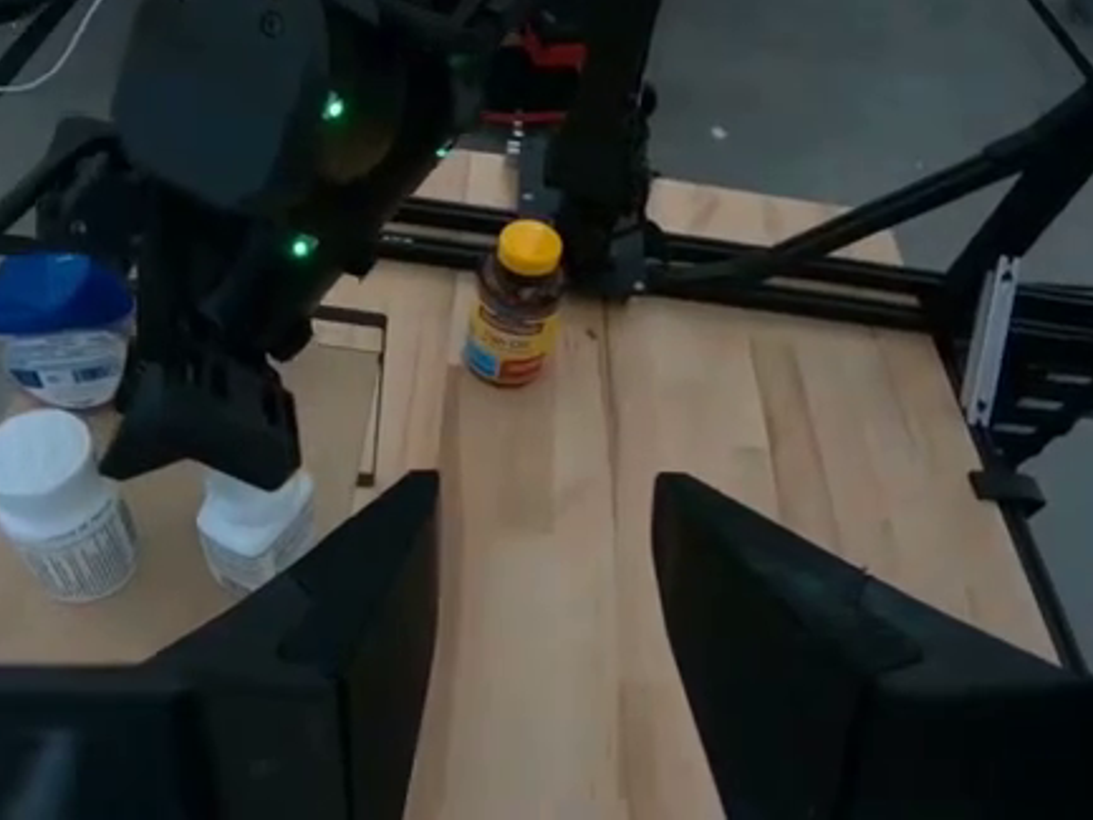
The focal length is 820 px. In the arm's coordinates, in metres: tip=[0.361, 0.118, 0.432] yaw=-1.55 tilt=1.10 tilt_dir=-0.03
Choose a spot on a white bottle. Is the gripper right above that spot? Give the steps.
White bottle: pixel (66, 528)
Spot straight below the gripper: below the picture
Gap right in the picture ≈ -0.168 m
Gap up in the picture ≈ 0.126 m
Picture right, in the arm's axes = (cos(yaw), sin(yaw)) = (cos(-1.55), sin(-1.55)) = (0.021, -1.000)
Picture up, in the arm's axes = (-sin(yaw), cos(yaw)) = (1.000, 0.021)
Move = gap right * picture right + gap up * picture up = -0.168 * (0.021, -1.000) + 0.126 * (1.000, 0.021) = (0.122, 0.171) m
Goal = tip + move = (0.361, 0.118) + (0.122, 0.171) = (0.483, 0.289) m
Distance to move = sqrt(0.122^2 + 0.171^2) = 0.210 m
Lined up (within 0.02 m)? 0.210 >= 0.02, so no
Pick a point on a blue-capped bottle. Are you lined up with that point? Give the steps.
Blue-capped bottle: pixel (56, 311)
Spot straight below the gripper: below the picture
Gap right in the picture ≈ -0.200 m
Gap up in the picture ≈ 0.227 m
Picture right, in the arm's axes = (cos(yaw), sin(yaw)) = (cos(-1.55), sin(-1.55)) = (0.021, -1.000)
Picture up, in the arm's axes = (-sin(yaw), cos(yaw)) = (1.000, 0.021)
Move = gap right * picture right + gap up * picture up = -0.200 * (0.021, -1.000) + 0.227 * (1.000, 0.021) = (0.223, 0.205) m
Goal = tip + move = (0.361, 0.118) + (0.223, 0.205) = (0.584, 0.323) m
Distance to move = sqrt(0.223^2 + 0.205^2) = 0.303 m
Lined up (within 0.02 m)? 0.303 >= 0.02, so no
